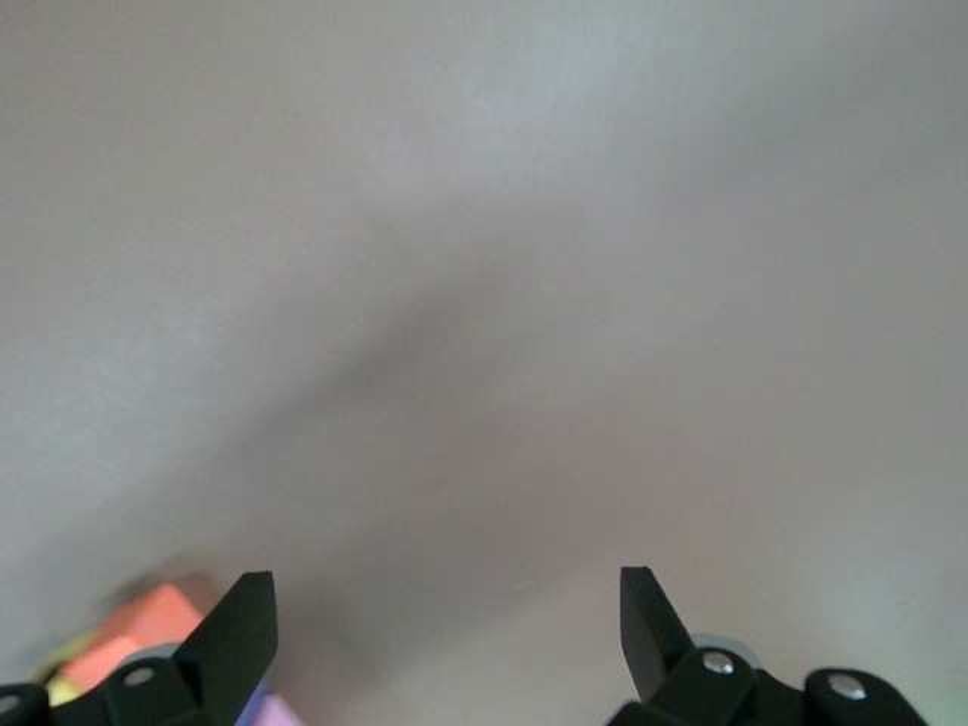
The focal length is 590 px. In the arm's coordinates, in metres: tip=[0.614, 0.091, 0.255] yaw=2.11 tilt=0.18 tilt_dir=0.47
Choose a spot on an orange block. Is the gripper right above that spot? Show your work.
Orange block: at (159, 619)
Where the gripper would land: (472, 344)
Offset right in the picture ~ -0.241 m
Offset up in the picture ~ -0.206 m
Picture right, in the arm's axes = (cos(yaw), sin(yaw)) = (cos(2.11), sin(2.11)) = (-0.513, 0.858)
Picture up, in the arm's axes = (-sin(yaw), cos(yaw)) = (-0.858, -0.513)
Move = offset right * picture right + offset up * picture up = -0.241 * (-0.513, 0.858) + (-0.206) * (-0.858, -0.513) = (0.300, -0.101) m
Goal = tip + move = (0.614, 0.091) + (0.300, -0.101) = (0.914, -0.010) m
Length of the move = sqrt(0.300**2 + (-0.101)**2) = 0.317 m
Lined up (within 0.02 m)? 0.317 >= 0.02, so no
